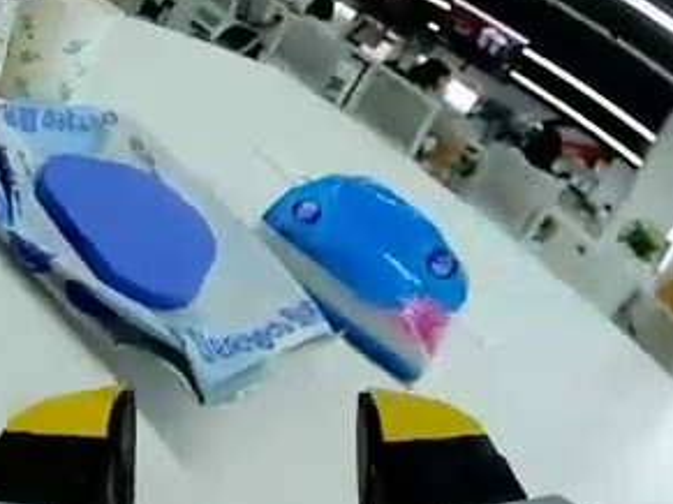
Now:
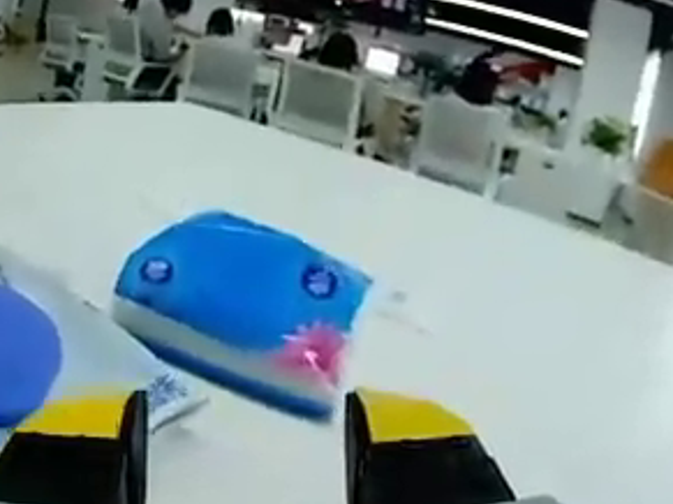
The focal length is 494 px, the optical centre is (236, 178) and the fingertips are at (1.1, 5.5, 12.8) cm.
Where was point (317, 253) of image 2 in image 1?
[443, 240]
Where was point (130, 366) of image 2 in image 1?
[275, 284]
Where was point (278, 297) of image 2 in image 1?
[404, 266]
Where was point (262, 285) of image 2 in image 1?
[394, 251]
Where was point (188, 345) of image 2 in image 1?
[320, 284]
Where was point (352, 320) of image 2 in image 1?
[460, 304]
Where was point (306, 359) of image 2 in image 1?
[410, 326]
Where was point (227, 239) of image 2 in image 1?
[373, 202]
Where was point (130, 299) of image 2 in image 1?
[274, 228]
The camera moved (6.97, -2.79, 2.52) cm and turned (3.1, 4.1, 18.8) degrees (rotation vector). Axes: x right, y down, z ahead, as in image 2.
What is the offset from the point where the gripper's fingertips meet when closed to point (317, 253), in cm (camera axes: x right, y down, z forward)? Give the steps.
In image 1: (443, 240)
Lens distortion: too large to triangulate
Depth ≈ 25.8 cm
Right of the camera ≈ 4.4 cm
Down from the camera ≈ 4.0 cm
From the fingertips = (right, down, depth) - fingertips = (4.4, 4.0, 25.8) - (1.1, 5.5, 12.8) = (3.3, -1.5, 13.0) cm
If I closed now, would that point be between the fingertips? no
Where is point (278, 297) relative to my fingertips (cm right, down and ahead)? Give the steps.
In image 1: (404, 266)
Lens distortion: too large to triangulate
Depth ≈ 24.9 cm
Right of the camera = (x - centre x) * depth / focal length = (278 - 236) * 24.9 / 494 = 2.1 cm
Down from the camera = (y - centre y) * depth / focal length = (297 - 178) * 24.9 / 494 = 6.0 cm
From the fingertips = (right, down, depth) - fingertips = (2.1, 6.0, 24.9) - (1.1, 5.5, 12.8) = (1.0, 0.5, 12.1) cm
If I closed now, would that point be between the fingertips? no
